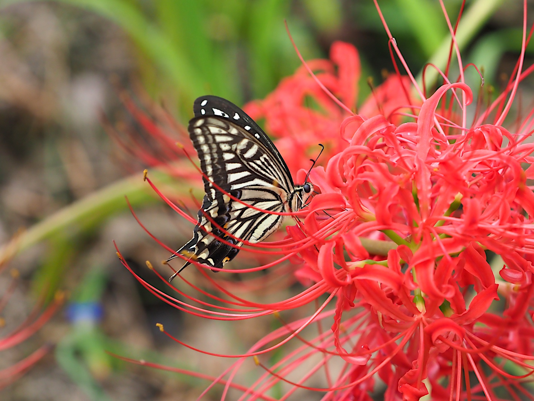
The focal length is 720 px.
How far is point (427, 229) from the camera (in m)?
0.216
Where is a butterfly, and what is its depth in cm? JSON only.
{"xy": [233, 180], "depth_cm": 28.2}
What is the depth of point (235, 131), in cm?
27.8
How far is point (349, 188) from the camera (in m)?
0.218
